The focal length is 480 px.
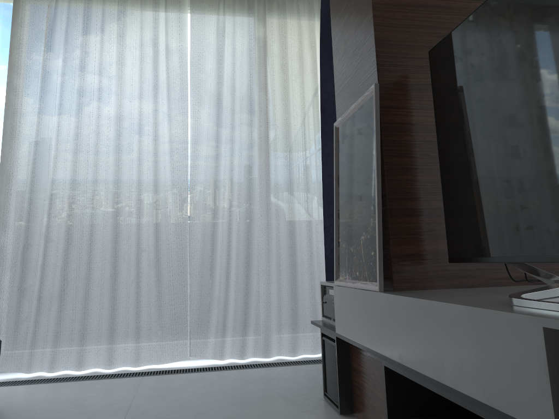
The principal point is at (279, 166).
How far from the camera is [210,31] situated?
11.3ft

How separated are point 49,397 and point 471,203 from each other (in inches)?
84.9

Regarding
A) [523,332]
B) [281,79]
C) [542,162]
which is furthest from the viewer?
[281,79]

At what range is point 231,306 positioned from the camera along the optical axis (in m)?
3.09

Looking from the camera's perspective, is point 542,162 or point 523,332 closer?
point 523,332

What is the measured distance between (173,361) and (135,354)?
0.75 feet

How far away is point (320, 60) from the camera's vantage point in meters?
3.49

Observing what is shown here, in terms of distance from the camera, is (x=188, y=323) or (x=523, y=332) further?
(x=188, y=323)

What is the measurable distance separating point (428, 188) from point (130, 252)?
6.83 ft

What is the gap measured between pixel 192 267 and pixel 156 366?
63 centimetres

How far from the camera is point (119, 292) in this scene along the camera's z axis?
2.96 metres

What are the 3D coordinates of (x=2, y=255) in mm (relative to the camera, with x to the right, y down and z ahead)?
(-1662, 535, 2893)

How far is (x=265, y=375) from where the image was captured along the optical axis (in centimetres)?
265

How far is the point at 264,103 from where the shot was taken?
3.37m

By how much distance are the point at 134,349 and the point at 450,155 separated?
2.30m

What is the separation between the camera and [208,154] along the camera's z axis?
3.27m

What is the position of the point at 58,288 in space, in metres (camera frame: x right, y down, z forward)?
(-1.34, 0.74, 2.91)

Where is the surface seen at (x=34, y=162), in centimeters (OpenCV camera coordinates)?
(-151, -2, 297)

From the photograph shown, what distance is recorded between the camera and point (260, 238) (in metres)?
3.21

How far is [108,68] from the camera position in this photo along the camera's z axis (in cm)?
326

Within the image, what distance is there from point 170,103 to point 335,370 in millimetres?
2018

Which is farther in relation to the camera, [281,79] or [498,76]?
[281,79]

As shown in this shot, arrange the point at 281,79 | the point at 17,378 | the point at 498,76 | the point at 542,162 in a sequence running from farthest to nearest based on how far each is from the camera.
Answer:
the point at 281,79 → the point at 17,378 → the point at 498,76 → the point at 542,162
